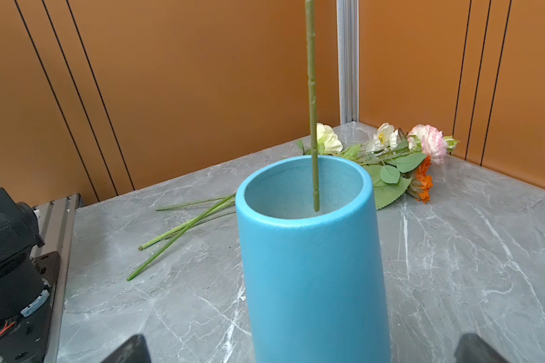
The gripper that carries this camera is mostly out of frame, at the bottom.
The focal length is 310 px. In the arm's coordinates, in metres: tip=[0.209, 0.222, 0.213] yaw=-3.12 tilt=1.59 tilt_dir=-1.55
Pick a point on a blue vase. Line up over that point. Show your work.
Blue vase: at (311, 258)
Where the gripper would land: below the image
Gap right in the image: about 0.005 m
Gap up in the image: about 0.043 m
Image right, in the arm's axes = (cos(yaw), sin(yaw)) = (cos(-3.12), sin(-3.12)) = (-1.000, -0.022)
Image up, in the arm's axes = (-sin(yaw), cos(yaw)) = (0.022, -1.000)
Move = gap right * image right + gap up * image up = 0.005 * (-1.000, -0.022) + 0.043 * (0.022, -1.000) = (-0.004, -0.043) m
Goal = tip + move = (0.209, 0.222) + (-0.004, -0.043) = (0.205, 0.179) m
Length of the move = sqrt((-0.004)^2 + (-0.043)^2) = 0.043 m
Lined up before the move (within 0.02 m)? 0.043 >= 0.02, so no
